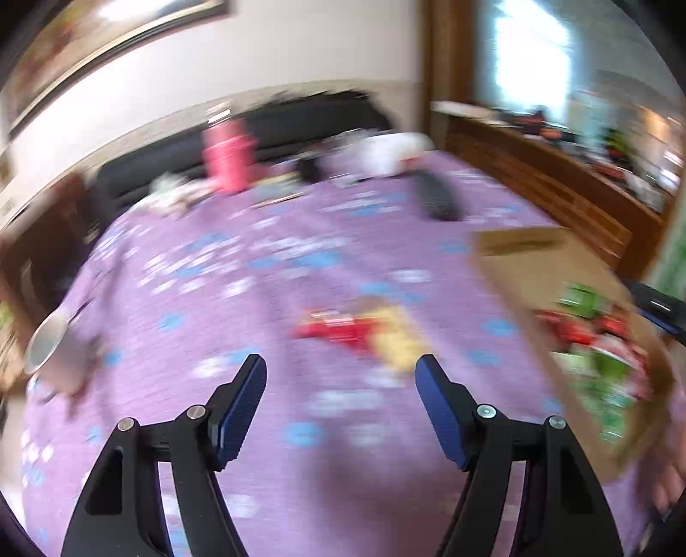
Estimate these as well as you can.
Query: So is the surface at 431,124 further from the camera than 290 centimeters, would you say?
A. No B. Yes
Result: A.
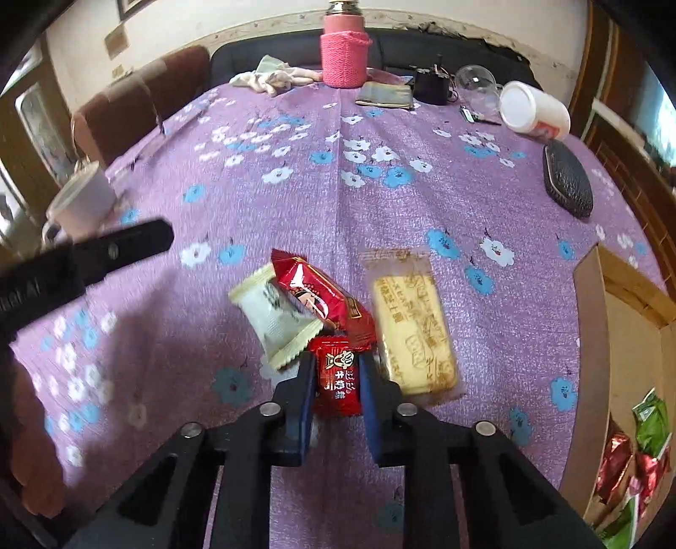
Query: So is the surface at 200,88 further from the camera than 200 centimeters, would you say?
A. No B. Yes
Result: A.
